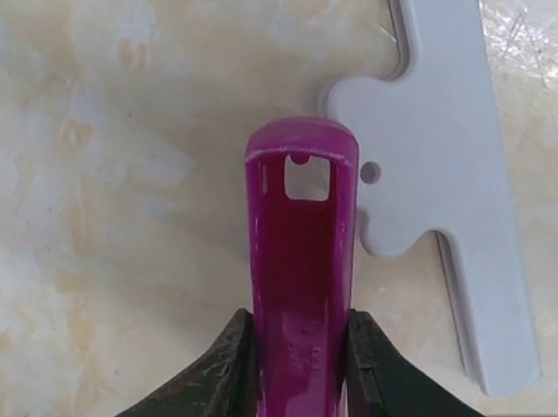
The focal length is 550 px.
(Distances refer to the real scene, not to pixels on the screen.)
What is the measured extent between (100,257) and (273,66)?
0.077 meters

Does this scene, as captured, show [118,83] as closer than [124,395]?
Yes

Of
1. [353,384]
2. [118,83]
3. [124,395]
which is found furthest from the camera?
[124,395]

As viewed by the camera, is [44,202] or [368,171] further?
[44,202]

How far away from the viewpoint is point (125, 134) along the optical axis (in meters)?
0.161

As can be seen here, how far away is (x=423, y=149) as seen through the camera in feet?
0.451

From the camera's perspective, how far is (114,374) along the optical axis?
18.0cm

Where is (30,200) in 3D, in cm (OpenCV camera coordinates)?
(-7.4, -0.2, 17.0)

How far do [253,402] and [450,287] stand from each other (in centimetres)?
6.5

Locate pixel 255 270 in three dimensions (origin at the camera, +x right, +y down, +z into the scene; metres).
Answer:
(-0.005, 0.014, 0.123)

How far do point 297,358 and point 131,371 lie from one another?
0.074 m

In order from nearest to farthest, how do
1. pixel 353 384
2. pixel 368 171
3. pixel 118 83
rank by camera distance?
pixel 353 384 < pixel 368 171 < pixel 118 83

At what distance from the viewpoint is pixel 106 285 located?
17.3 cm

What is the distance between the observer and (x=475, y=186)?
0.458 feet

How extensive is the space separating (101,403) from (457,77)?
15.0cm

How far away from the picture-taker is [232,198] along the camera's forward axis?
0.160 meters

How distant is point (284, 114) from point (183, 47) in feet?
0.105

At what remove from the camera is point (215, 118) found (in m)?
0.156

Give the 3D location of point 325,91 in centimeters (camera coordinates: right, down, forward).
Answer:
(1.2, -2.9, 13.8)

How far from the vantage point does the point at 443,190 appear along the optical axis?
139 mm

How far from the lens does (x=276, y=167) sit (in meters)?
0.112

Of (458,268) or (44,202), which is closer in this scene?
(458,268)

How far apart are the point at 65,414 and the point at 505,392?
0.143m
